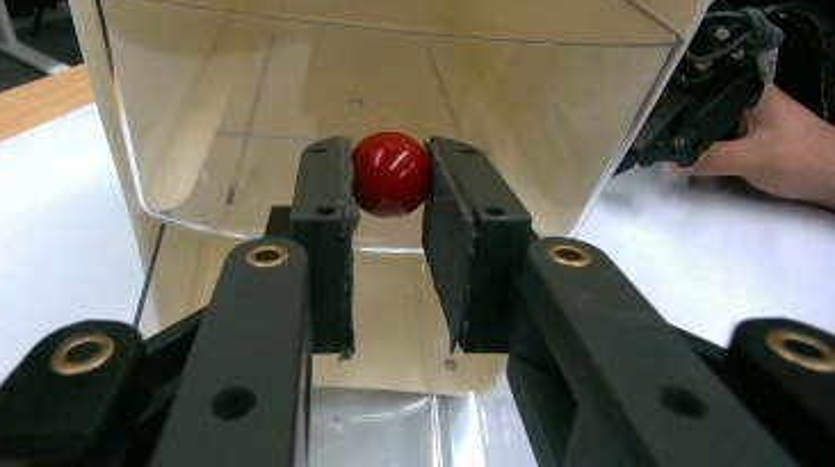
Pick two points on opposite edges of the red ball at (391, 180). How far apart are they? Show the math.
Actual size ≈ 1.8 cm
Opposite edges: (389, 132), (394, 214)
Size in pixels = sqrt((394 - 389)^2 + (214 - 132)^2) = 82 px
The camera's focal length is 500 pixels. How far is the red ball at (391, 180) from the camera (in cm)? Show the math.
Distance = focal length * actual size / size in pixels = 500 * 1.8 / 82 = 11.0 cm
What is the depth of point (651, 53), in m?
0.11
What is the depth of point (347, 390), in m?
0.21
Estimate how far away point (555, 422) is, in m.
0.07
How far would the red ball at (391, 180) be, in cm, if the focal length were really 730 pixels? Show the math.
Distance = focal length * actual size / size in pixels = 730 * 1.8 / 82 = 16.0 cm
